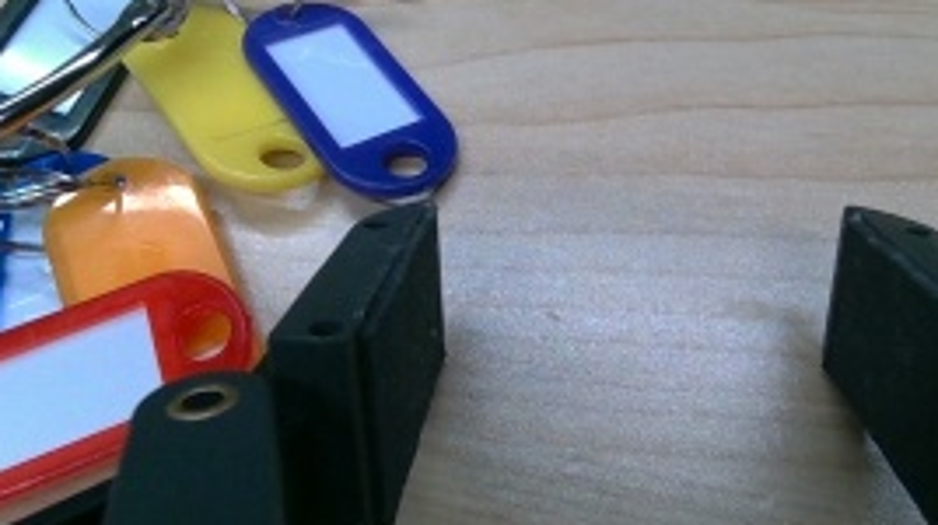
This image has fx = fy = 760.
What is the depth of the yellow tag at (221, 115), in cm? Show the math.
Physical span ≈ 1.5 cm
Opposite edges: (182, 142), (264, 88)
Span in pixels = √((264 - 182)² + (142 - 88)²) = 98 px
Depth = focal length · physical span / span in pixels = 760 · 1.5 / 98 = 11.6 cm
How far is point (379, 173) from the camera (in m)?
0.116
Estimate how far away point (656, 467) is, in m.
0.102
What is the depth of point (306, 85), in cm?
12.4
